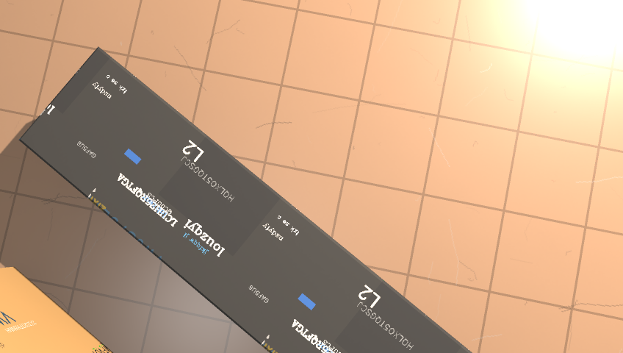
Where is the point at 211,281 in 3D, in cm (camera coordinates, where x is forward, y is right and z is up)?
(21.9, -3.5, -3.7)

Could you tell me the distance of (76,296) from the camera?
0.256 meters

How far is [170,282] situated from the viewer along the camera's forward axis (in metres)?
0.255

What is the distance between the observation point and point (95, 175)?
0.732ft

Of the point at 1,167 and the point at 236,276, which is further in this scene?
the point at 1,167

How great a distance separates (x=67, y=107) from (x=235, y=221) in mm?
74

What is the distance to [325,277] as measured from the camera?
0.714ft

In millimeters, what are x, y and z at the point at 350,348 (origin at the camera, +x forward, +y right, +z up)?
(215, 13, -59)

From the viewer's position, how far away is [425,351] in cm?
21.4

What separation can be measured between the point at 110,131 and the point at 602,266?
197mm

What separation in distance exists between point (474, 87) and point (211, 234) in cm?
12.3

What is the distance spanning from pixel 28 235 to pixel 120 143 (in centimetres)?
7.0

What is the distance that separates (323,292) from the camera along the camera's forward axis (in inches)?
8.55

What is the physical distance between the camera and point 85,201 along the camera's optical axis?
0.259m

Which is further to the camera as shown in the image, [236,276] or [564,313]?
[564,313]

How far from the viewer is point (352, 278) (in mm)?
217

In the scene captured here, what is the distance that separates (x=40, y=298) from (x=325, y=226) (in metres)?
0.116

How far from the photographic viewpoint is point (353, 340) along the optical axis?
215mm

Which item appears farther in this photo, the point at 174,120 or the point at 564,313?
the point at 564,313

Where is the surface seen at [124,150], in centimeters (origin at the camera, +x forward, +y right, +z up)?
(22.4, -6.7, 0.9)

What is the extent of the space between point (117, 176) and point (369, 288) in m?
0.097
